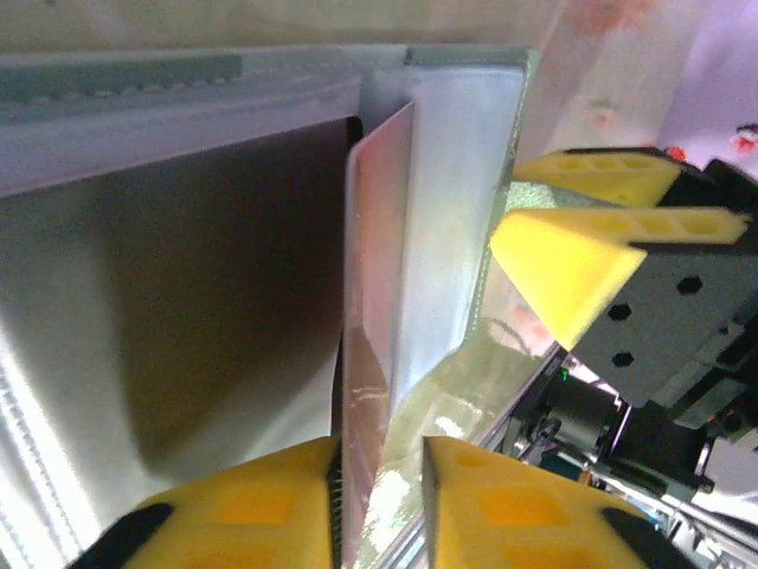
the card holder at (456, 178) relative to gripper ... Right by 1.9 centimetres / up by 3.5 centimetres / forward by 5.7 centimetres.
